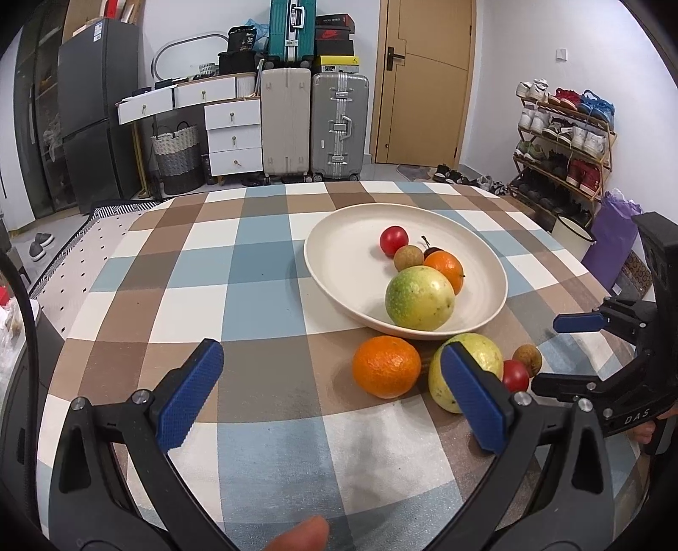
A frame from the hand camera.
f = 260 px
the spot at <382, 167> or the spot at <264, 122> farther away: the spot at <382, 167>
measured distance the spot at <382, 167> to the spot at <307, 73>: 1.04 metres
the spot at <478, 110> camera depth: 1.79 metres
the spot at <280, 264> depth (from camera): 0.25 metres
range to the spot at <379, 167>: 2.02 metres
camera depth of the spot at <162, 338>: 0.17 metres
